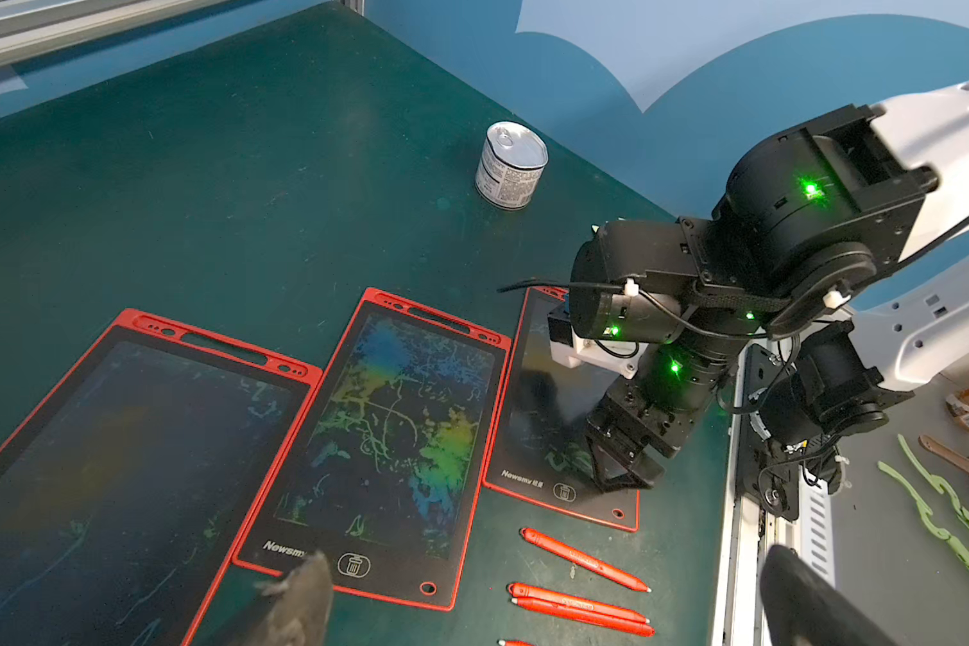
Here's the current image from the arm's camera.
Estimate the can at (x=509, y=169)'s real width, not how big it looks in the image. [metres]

0.070 metres.

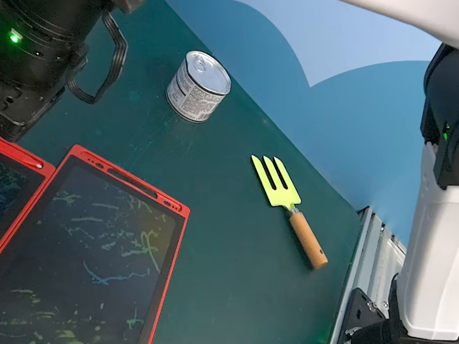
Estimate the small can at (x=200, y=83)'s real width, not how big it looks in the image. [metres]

0.067 metres.

